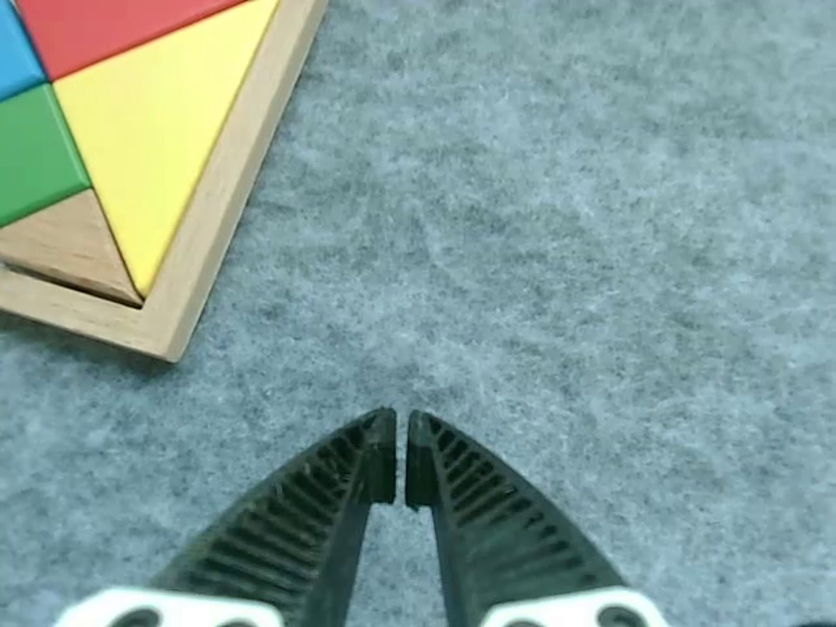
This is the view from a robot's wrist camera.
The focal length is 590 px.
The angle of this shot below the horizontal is 75°.
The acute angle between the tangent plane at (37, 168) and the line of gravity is 89°.
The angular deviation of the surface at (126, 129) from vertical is 88°.
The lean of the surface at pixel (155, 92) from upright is 88°.
